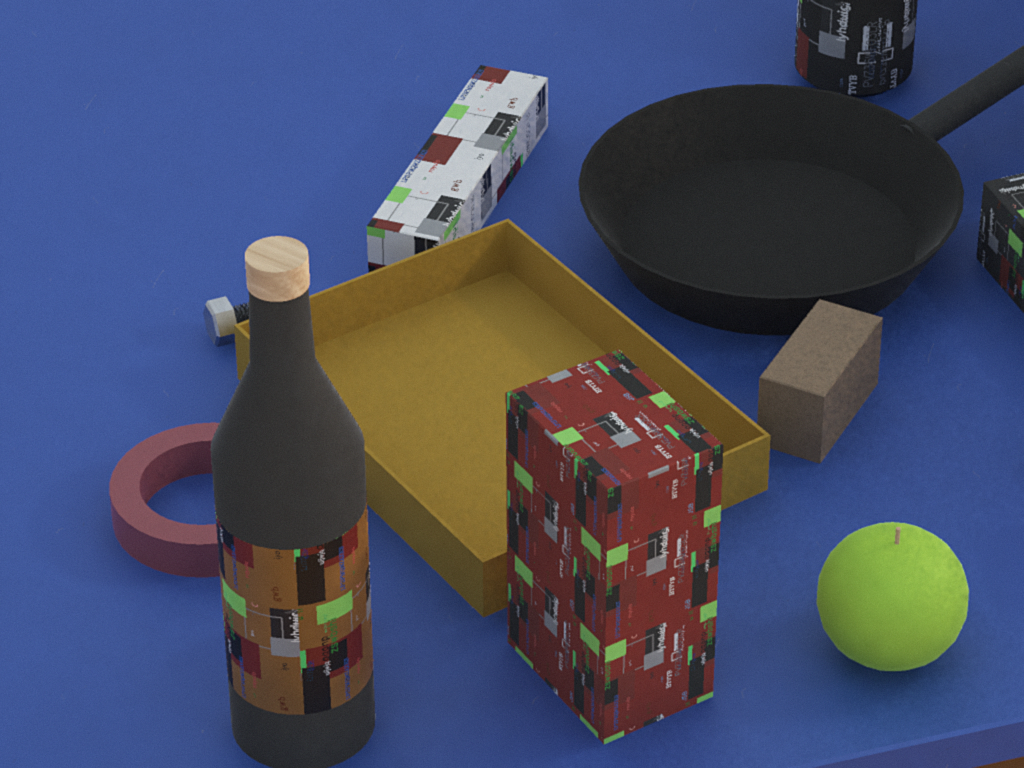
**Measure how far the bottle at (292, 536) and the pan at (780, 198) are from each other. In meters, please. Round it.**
0.6 metres

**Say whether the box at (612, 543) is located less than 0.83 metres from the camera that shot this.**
No

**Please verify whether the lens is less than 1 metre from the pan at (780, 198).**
No

